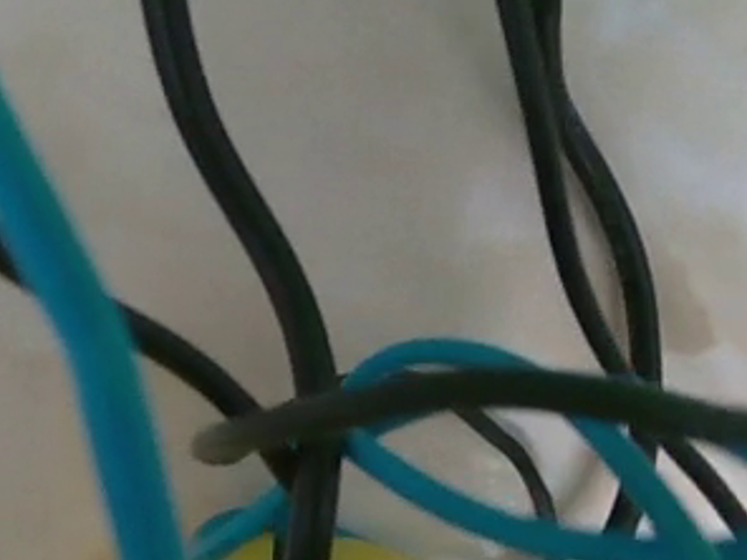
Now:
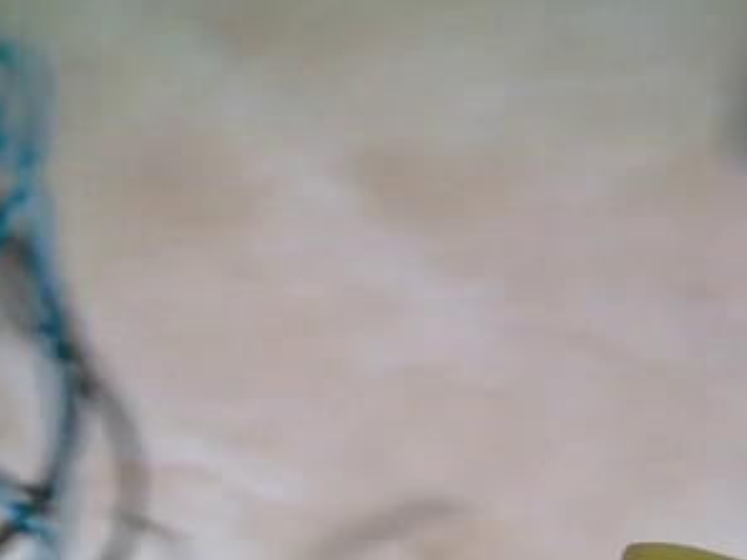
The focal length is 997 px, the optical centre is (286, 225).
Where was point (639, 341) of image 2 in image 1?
out of view
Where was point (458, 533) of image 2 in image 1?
out of view
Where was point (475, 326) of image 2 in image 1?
out of view
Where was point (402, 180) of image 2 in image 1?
out of view
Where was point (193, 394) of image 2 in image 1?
out of view
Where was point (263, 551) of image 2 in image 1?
out of view
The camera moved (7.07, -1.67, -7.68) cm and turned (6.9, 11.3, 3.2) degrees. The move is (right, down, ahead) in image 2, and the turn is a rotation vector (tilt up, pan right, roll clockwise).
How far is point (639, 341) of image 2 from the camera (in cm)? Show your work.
Match in image 1: out of view, so can't triangulate
Depth ≈ 20.0 cm
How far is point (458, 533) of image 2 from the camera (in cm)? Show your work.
Match in image 1: out of view, so can't triangulate
Depth ≈ 19.8 cm
